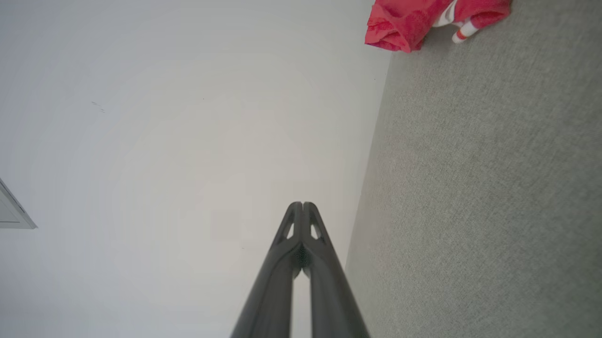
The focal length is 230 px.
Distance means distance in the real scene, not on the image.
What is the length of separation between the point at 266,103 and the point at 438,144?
1.323 ft

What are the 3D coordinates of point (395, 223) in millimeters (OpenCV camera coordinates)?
(111, 64, 271)

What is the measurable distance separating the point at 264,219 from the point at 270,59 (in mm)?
405

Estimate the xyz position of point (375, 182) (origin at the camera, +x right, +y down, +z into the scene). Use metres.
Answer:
(0.111, 0.020, 0.344)

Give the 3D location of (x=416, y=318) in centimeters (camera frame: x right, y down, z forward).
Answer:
(11.5, 14.7, 22.5)

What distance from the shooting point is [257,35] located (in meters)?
0.473

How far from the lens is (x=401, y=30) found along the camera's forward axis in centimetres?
15.9

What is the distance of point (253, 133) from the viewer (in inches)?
21.56

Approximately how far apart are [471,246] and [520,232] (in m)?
0.038

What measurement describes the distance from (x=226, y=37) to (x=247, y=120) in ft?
0.573

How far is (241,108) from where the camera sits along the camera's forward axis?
52.4cm

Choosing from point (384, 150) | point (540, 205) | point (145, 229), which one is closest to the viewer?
point (540, 205)

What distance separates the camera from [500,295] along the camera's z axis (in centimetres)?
13.7

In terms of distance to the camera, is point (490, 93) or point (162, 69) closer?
point (490, 93)

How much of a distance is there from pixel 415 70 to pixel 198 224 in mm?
611

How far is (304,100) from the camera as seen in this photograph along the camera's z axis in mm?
531

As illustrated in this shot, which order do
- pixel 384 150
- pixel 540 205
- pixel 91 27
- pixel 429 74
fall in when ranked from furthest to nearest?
pixel 91 27
pixel 384 150
pixel 429 74
pixel 540 205

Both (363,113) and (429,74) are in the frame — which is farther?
(363,113)

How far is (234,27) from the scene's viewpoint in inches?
18.26

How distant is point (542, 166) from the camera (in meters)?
0.114

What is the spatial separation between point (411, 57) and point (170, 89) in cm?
47.4

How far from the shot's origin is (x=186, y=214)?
0.610 m

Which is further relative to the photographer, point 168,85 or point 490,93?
point 168,85
